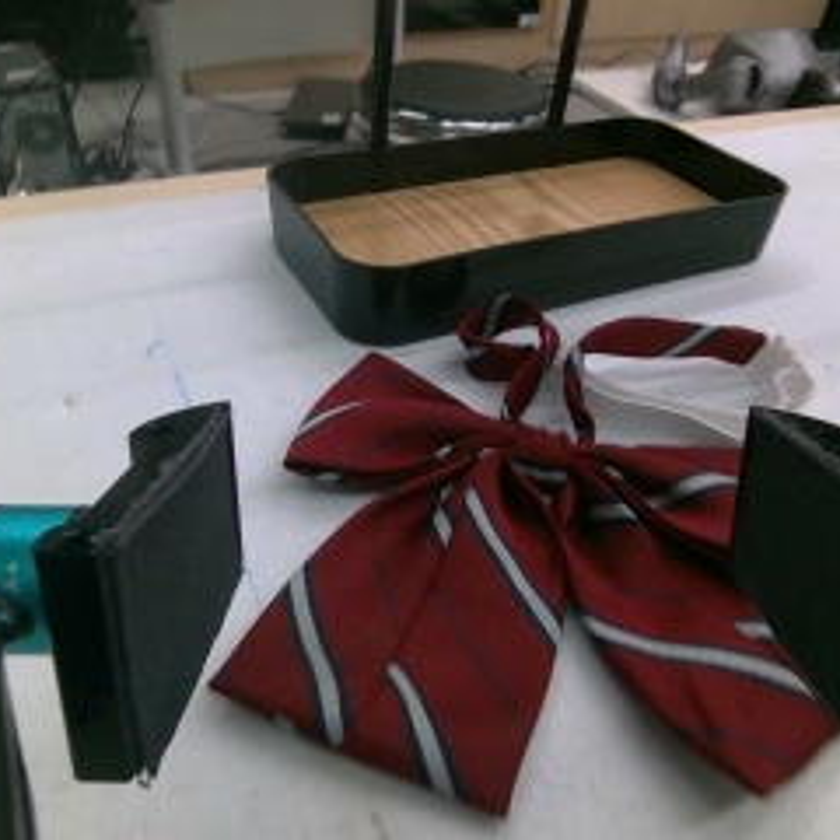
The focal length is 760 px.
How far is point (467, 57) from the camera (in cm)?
273.6
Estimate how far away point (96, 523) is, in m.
0.071
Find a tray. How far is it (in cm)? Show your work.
Position in the image: (523, 218)
Endpoints: (284, 261), (782, 183)
Span in the image = sqrt((782 - 284)**2 + (261 - 183)**2) = 504 px
Physical span ~ 20.8 cm
Depth = focal length * physical span / span in the image = 760 * 20.8 / 504 = 31.4 cm
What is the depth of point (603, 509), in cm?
19.0
